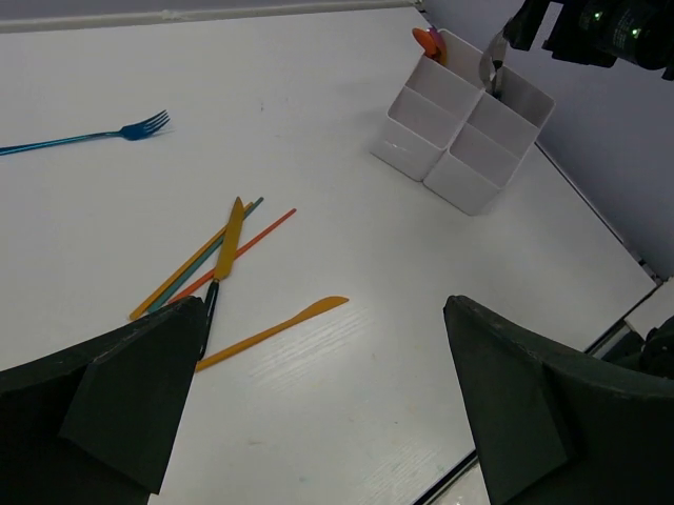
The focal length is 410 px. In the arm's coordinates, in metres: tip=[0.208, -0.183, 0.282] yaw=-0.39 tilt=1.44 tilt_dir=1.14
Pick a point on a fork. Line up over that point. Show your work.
Fork: at (141, 130)
Where the gripper would land: (246, 425)
Offset right in the picture ~ -0.161 m
Offset up in the picture ~ 0.322 m
Picture right, in the arm's axes = (cos(yaw), sin(yaw)) = (cos(-0.39), sin(-0.39)) = (0.925, -0.380)
Picture up, in the arm's axes = (-sin(yaw), cos(yaw)) = (0.380, 0.925)
Move = offset right * picture right + offset up * picture up = -0.161 * (0.925, -0.380) + 0.322 * (0.380, 0.925) = (-0.027, 0.359) m
New position = tip + move = (0.208, -0.183) + (-0.027, 0.359) = (0.181, 0.176) m
Distance to move = sqrt((-0.027)**2 + 0.359**2) = 0.360 m
Already lined up (within 0.02 m)? 0.360 >= 0.02, so no
